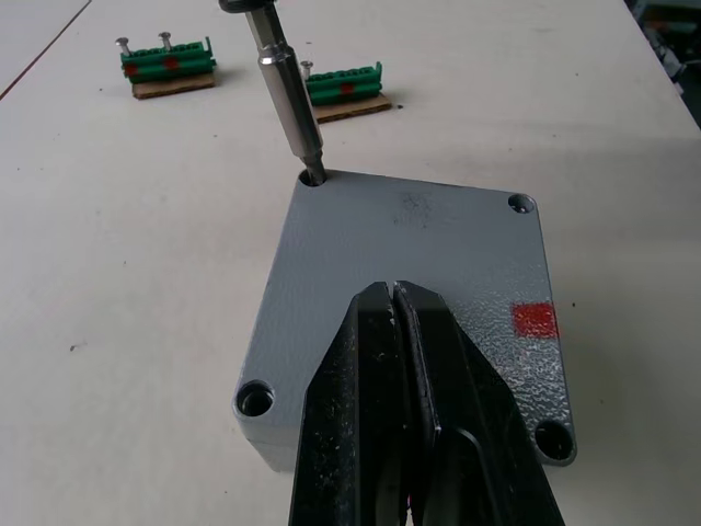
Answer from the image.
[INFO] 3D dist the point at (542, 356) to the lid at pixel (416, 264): 3.6 cm
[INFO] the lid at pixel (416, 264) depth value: 10.9 cm
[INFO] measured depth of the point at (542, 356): 9.7 cm
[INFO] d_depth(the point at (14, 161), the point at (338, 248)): 8.9 cm
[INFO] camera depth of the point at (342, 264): 10.9 cm
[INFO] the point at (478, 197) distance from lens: 12.7 cm
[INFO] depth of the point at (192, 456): 13.2 cm
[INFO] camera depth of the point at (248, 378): 9.1 cm
